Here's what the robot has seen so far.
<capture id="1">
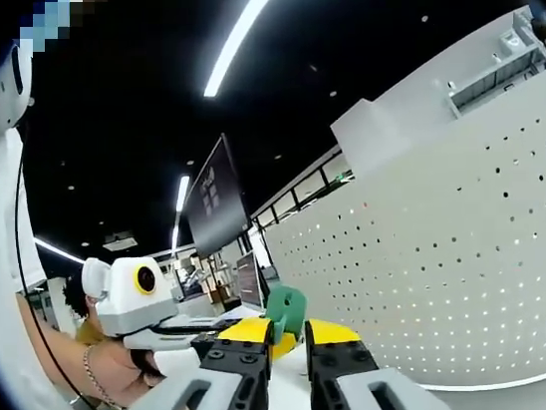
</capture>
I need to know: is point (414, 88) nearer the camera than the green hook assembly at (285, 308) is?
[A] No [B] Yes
A
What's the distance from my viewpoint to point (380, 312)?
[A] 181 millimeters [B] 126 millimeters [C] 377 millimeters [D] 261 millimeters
D
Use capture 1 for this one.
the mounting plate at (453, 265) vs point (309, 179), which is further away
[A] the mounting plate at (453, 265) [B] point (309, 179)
B
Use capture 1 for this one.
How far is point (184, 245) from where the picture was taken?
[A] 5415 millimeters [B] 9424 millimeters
A
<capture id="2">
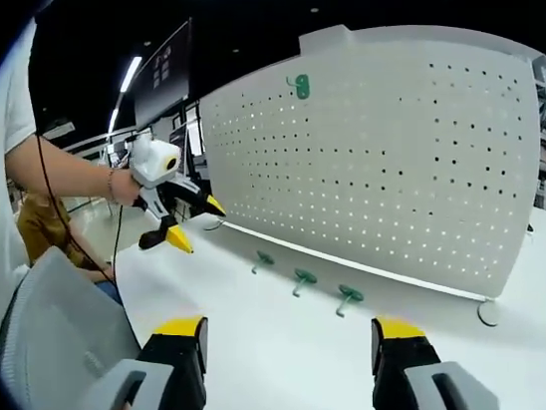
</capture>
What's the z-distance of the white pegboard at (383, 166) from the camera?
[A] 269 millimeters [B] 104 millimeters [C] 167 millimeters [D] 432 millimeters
A
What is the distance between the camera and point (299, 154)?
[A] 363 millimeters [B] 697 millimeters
A
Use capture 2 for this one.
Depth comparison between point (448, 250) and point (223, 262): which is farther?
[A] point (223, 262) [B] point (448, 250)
A
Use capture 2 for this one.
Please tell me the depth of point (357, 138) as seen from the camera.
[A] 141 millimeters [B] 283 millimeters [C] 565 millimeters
B
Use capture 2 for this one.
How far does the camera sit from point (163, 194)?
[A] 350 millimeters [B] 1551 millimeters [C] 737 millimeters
A
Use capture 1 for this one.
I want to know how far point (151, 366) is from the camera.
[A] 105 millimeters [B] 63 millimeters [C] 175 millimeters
A
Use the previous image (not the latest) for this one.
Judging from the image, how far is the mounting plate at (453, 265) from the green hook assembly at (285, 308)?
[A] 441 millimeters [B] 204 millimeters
B
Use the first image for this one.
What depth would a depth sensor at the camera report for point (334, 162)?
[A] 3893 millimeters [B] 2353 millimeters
A
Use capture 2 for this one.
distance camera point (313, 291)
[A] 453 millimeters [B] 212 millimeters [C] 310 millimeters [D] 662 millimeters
C
